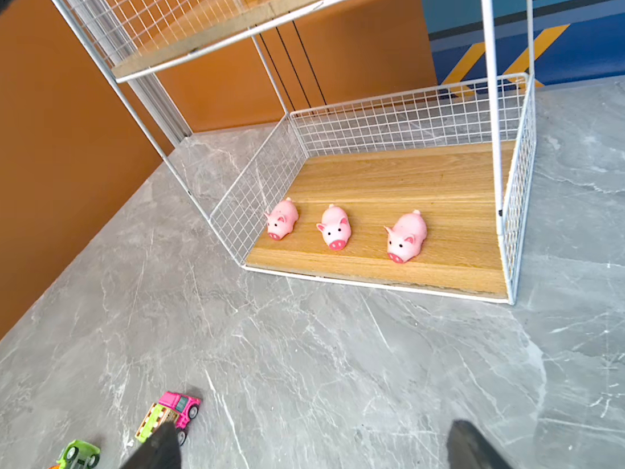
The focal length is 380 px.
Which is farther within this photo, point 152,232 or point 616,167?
point 152,232

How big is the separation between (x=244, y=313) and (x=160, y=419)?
127 millimetres

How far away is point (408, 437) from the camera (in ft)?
0.927

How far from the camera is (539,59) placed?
48.5 cm

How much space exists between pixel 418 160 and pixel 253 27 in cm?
27.9

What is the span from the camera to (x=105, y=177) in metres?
0.790

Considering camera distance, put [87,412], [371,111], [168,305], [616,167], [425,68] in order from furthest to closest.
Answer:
[371,111]
[425,68]
[168,305]
[87,412]
[616,167]

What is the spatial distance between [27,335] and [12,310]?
131mm

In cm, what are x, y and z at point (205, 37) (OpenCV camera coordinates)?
(-7.2, -12.4, 25.3)

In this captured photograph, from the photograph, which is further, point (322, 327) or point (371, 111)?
point (371, 111)

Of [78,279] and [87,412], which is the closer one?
[87,412]

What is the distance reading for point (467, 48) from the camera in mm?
515

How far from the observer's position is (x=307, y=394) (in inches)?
13.28

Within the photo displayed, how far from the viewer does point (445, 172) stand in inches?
16.80

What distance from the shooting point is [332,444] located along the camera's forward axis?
0.302 metres

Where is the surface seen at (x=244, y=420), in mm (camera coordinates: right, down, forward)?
(-60, 153, 345)

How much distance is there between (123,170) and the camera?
820 mm

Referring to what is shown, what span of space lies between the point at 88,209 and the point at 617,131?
2.780 ft

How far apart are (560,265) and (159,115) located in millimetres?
832

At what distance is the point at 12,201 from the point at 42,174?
6.5 centimetres

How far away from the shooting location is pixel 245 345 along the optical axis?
1.318 ft

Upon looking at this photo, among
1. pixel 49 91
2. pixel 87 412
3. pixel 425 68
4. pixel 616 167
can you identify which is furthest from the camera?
pixel 49 91

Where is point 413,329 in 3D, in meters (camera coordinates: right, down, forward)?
(0.088, 0.076, 0.335)
